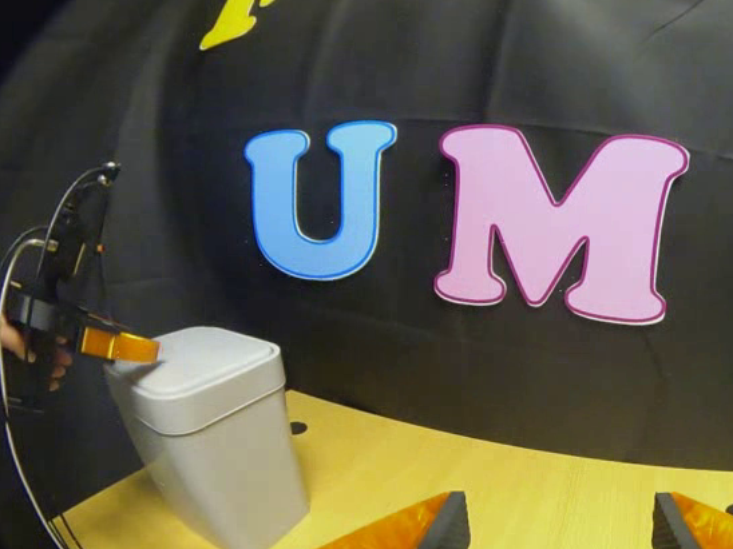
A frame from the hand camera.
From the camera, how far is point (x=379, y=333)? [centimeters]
84.2cm
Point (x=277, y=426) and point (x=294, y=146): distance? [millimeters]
577mm
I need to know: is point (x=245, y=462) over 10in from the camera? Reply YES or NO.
YES
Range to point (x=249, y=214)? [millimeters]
950mm
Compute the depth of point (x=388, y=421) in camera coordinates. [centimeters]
93.1cm
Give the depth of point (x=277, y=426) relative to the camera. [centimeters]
58.7cm
